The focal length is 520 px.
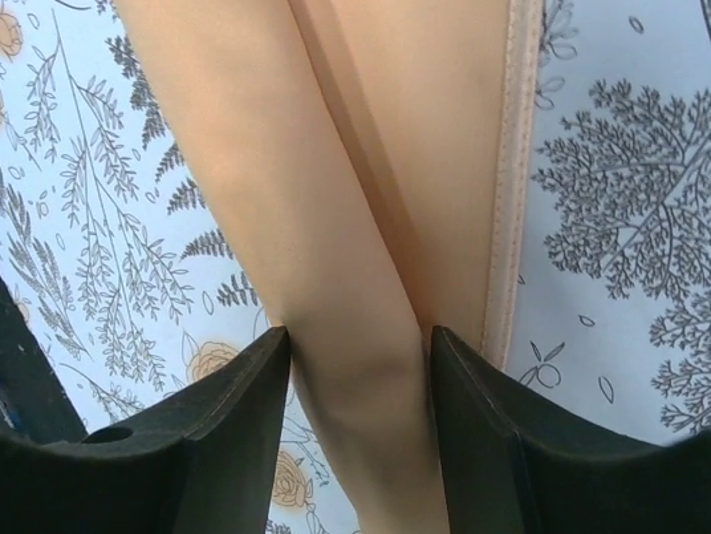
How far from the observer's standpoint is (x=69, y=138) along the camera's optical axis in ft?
0.711

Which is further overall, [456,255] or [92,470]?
[456,255]

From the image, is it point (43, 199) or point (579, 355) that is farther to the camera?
point (43, 199)

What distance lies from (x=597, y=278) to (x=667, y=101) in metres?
0.044

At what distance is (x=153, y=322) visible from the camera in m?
0.221

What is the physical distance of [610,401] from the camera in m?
0.136

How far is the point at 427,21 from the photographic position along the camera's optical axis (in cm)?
13.2

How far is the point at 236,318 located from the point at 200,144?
0.245 feet

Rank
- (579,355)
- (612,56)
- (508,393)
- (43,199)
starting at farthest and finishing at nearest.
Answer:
(43,199) > (579,355) > (612,56) > (508,393)

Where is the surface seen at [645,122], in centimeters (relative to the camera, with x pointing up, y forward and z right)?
(3.3, 11.7, 6.6)

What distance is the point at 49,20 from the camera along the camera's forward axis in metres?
0.204

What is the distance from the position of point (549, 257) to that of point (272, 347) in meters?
0.074

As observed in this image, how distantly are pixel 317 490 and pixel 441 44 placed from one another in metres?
0.162

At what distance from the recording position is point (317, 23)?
0.145 meters

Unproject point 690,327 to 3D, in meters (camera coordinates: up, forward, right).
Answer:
(-0.015, 0.123, 0.081)

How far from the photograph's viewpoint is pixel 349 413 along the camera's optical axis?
0.146 m

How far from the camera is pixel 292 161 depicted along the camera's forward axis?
0.136m

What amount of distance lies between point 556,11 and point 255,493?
12.4cm

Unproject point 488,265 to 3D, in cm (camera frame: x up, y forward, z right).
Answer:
(0.1, 14.3, 3.7)

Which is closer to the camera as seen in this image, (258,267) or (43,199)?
(258,267)

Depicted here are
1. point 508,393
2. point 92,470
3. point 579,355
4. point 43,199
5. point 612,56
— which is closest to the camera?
point 92,470

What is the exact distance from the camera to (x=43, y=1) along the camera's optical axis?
203 mm

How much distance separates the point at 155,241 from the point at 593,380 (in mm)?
164
